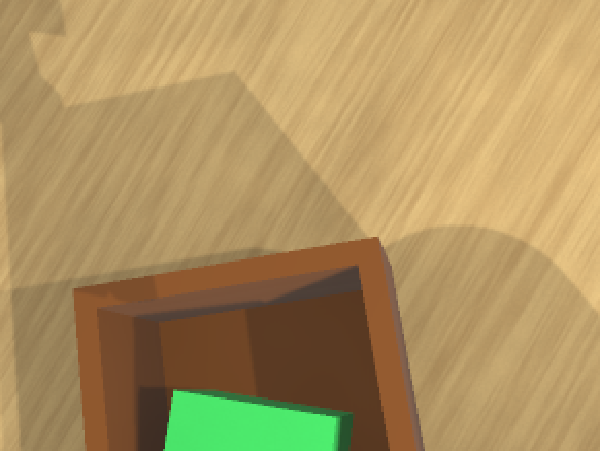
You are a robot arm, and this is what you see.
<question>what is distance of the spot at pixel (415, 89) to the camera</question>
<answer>About 10.9 inches</answer>
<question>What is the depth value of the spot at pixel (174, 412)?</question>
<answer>About 8.8 inches</answer>
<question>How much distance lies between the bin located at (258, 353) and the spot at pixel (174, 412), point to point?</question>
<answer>About 1.9 inches</answer>
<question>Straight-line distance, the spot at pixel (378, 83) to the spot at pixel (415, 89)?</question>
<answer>About 0.5 inches</answer>
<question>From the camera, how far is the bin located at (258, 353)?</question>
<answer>About 10.5 inches</answer>
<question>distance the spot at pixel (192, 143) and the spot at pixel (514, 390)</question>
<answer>About 5.0 inches</answer>
